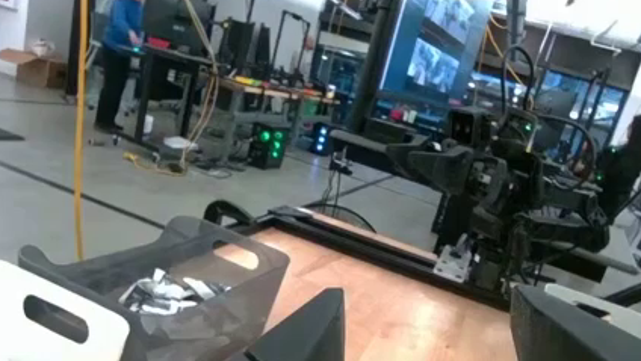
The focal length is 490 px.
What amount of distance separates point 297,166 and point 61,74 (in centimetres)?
293.9

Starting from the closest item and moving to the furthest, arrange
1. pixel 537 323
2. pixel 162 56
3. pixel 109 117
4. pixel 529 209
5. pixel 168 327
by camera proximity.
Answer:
pixel 537 323, pixel 168 327, pixel 529 209, pixel 162 56, pixel 109 117

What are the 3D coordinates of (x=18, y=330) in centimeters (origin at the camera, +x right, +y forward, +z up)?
(-19.4, 33.5, -9.8)

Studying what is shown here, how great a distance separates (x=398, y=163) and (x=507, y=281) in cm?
26.4

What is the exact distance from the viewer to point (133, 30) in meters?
4.164

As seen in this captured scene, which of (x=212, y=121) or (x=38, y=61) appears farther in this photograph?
(x=38, y=61)

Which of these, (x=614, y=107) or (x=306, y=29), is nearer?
(x=614, y=107)

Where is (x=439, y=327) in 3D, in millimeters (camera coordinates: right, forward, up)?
(152, 603, -188)

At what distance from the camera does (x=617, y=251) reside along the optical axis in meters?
0.989

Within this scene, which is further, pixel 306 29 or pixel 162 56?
pixel 306 29

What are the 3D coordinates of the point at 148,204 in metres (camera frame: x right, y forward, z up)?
(-1.104, 3.344, -0.165)

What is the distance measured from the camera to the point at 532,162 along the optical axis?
66.2 centimetres

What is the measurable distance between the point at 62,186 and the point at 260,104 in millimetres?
2348

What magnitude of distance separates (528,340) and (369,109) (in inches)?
45.07

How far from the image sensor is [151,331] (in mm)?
320

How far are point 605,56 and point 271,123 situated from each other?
3431mm

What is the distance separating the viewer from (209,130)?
4.970 m

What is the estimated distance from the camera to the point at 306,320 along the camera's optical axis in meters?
0.086

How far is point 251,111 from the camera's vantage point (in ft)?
17.371

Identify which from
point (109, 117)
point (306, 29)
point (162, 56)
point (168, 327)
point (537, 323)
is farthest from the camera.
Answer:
point (306, 29)

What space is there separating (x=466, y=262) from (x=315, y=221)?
275mm

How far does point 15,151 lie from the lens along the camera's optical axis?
381.4cm

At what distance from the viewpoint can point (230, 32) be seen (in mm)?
4904
